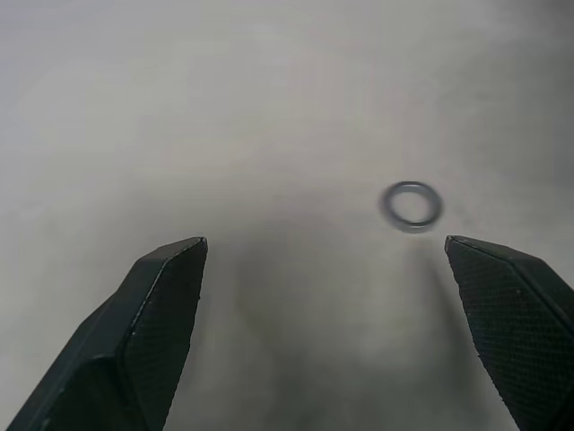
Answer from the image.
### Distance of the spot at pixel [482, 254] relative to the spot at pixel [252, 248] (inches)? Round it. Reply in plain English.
Taking depth into account, the spot at pixel [252, 248] and the spot at pixel [482, 254] are 3 in apart.

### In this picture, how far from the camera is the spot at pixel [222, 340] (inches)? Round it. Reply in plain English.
From the lens, the spot at pixel [222, 340] is about 4 in away.

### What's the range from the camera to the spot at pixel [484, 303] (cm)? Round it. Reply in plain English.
The spot at pixel [484, 303] is at a depth of 8 cm.

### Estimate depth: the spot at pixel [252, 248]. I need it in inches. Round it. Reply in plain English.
The depth of the spot at pixel [252, 248] is 5 in.

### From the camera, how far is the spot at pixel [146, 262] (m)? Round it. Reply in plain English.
The camera sees the spot at pixel [146, 262] at a depth of 0.07 m.

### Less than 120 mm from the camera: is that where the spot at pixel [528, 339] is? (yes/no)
yes

